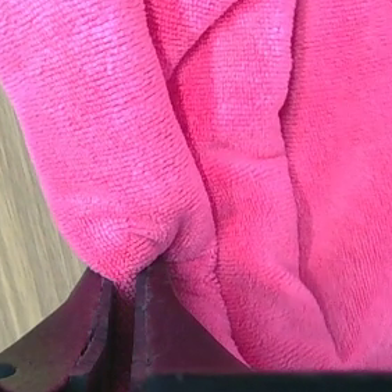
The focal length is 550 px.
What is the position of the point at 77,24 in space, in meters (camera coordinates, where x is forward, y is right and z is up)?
(0.108, -0.024, 0.034)

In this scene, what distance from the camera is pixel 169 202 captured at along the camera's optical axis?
0.394ft

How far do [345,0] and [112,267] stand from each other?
84 mm

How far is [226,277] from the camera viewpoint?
0.140 meters

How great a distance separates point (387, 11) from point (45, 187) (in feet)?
0.296

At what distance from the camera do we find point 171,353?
81mm

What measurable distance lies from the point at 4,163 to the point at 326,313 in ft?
0.384

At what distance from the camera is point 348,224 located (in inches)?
5.78

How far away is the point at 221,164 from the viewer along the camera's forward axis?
13.6cm

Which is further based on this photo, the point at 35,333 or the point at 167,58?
the point at 167,58

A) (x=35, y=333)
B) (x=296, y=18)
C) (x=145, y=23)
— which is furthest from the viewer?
(x=296, y=18)

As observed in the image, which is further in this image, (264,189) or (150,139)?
(264,189)

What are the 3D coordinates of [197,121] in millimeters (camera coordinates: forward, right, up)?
(134, 0, 18)

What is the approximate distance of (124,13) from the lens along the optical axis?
0.361ft

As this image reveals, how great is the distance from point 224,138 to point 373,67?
4.0 centimetres

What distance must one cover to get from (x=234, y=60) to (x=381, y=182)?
0.049 metres

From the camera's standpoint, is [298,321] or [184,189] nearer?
[184,189]

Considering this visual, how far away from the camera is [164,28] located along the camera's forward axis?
0.400 ft

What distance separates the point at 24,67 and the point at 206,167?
0.049m

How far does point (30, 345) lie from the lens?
0.275ft

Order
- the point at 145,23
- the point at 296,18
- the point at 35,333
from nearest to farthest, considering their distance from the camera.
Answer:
the point at 35,333 < the point at 145,23 < the point at 296,18

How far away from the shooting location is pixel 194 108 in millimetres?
133

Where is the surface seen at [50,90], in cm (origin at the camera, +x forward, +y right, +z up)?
(11.2, -3.0, 2.2)
